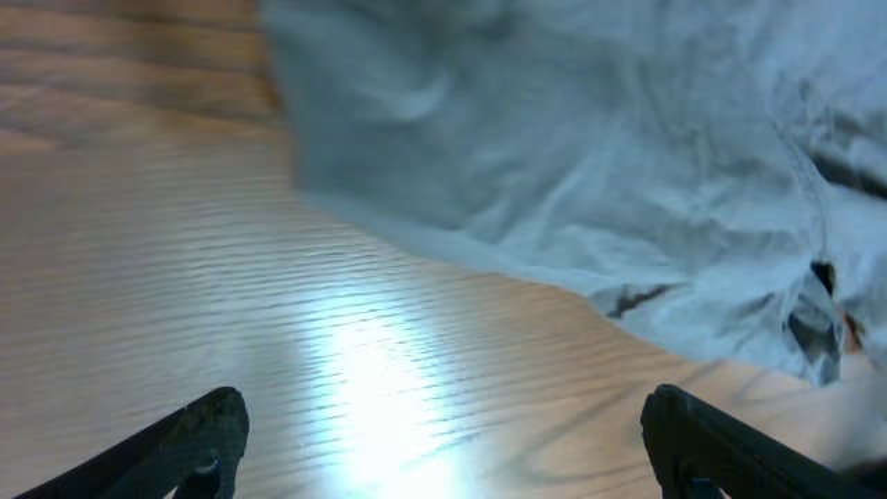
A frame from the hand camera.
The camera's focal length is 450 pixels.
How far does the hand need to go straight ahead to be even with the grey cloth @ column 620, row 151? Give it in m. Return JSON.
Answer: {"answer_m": 0.168}
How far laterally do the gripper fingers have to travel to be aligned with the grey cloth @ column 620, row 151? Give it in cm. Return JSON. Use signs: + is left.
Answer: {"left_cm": -9.3}
